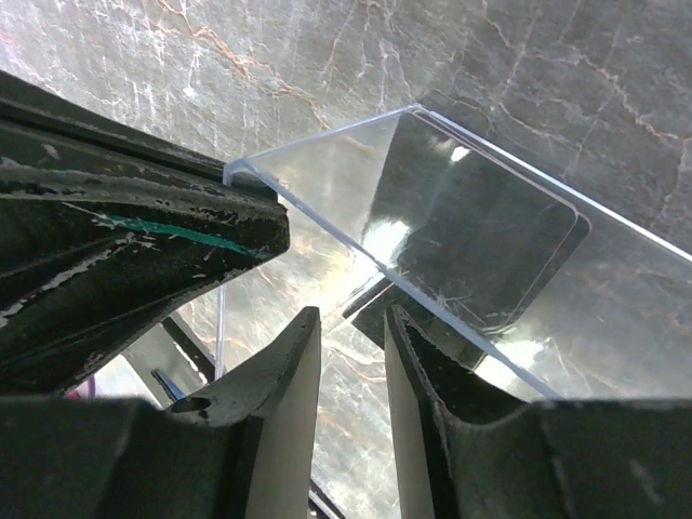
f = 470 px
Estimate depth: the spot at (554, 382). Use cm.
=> 13.9
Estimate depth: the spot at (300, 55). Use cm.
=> 15.2
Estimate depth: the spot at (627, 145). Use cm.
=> 10.1
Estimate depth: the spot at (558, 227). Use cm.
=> 11.9
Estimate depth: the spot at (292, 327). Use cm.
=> 12.2
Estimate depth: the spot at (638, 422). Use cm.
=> 3.2
